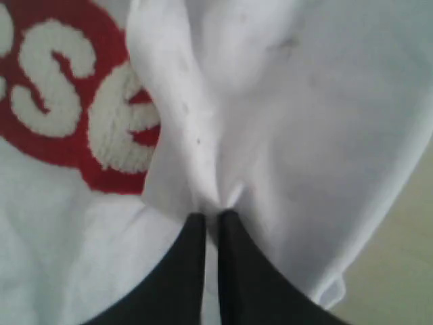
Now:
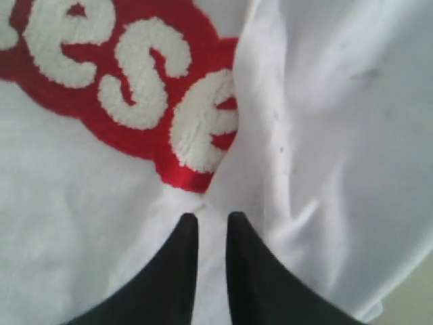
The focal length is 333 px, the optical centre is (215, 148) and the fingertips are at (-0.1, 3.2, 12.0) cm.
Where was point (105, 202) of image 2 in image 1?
[42, 217]
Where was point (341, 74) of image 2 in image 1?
[253, 48]
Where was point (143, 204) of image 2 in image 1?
[78, 215]
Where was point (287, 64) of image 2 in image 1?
[194, 46]
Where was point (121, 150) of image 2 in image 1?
[46, 161]
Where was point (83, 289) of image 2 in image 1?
[42, 308]
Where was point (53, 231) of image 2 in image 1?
[2, 252]
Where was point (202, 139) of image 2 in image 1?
[121, 139]
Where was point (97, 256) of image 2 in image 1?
[47, 273]
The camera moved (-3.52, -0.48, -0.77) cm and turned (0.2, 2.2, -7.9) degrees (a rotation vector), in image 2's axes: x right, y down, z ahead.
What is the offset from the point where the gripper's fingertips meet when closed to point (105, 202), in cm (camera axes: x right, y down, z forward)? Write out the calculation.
In image 1: (42, 217)
Lens distortion: small
Corrected for the turn = (42, 217) rotated by (-0.2, -2.2, 7.9) degrees = (17, 194)
Disparity in x = 17 - 105 = -88 px
Pixels from centre = 17 - 215 = -198 px
Depth = (focal length * move right - pixels from centre * move ahead) / disparity = (333 * (-3.52) - (-198) * (-0.77)) / (-88) = (-1172.16 - 152.46) / (-88) = -1324.62 / (-88) = 15.1 cm
Right of the camera = (x - centre x) * depth / focal length = (105 - 215) * 15.1 / 333 = -5.0 cm
Down from the camera = (y - centre y) * depth / focal length = (202 - 148) * 15.1 / 333 = 2.4 cm
Offset = (right, down, depth) - fingertips = (-5.0, 2.4, 15.1) - (-0.1, 3.2, 12.0) = (-4.9, -0.8, 3.1) cm
Between the fingers? no
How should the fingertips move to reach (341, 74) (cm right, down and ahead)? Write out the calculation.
In image 1: (253, 48)
Lens distortion: small
Corrected for the turn = (253, 48) rotated by (-0.2, -2.2, 7.9) degrees = (253, 55)
Disparity in x = 253 - 341 = -88 px
Pixels from centre = 253 - 215 = 38 px
Depth = (focal length * move right - pixels from centre * move ahead) / disparity = (333 * (-3.52) - 38 * (-0.77)) / (-88) = (-1172.16 - (-29.26)) / (-88) = -1142.9 / (-88) = 13.0 cm
Right of the camera = (x - centre x) * depth / focal length = (341 - 215) * 13.0 / 333 = 4.9 cm
Down from the camera = (y - centre y) * depth / focal length = (74 - 148) * 13.0 / 333 = -2.9 cm
Offset = (right, down, depth) - fingertips = (4.9, -2.9, 13.0) - (-0.1, 3.2, 12.0) = (5.0, -6.1, 1.0) cm
Between the fingers? no
